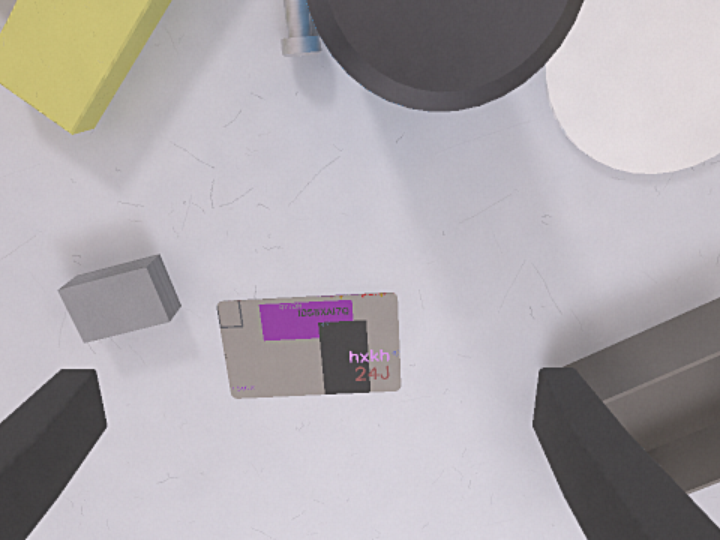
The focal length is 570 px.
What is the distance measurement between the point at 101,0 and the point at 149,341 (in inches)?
5.94

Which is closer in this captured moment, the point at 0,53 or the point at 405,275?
the point at 0,53

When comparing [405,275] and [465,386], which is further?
[465,386]

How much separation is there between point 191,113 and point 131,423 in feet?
0.536

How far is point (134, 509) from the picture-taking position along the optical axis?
316 mm

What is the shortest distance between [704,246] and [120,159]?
0.263 metres

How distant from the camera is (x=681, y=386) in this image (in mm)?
281

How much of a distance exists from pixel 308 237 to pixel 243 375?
8.0cm

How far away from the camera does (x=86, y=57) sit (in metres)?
0.211

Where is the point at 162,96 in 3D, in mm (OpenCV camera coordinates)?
(-82, -72, 236)

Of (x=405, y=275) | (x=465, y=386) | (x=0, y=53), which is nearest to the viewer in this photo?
(x=0, y=53)

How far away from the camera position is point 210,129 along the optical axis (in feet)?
0.791

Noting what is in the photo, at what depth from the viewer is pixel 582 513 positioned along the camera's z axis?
0.091m

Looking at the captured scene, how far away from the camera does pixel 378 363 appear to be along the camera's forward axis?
280 mm

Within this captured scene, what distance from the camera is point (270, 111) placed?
23.8cm

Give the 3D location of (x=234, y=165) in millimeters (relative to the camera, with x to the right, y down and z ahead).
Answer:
(-54, -45, 247)

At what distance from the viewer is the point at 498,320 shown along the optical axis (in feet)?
0.893
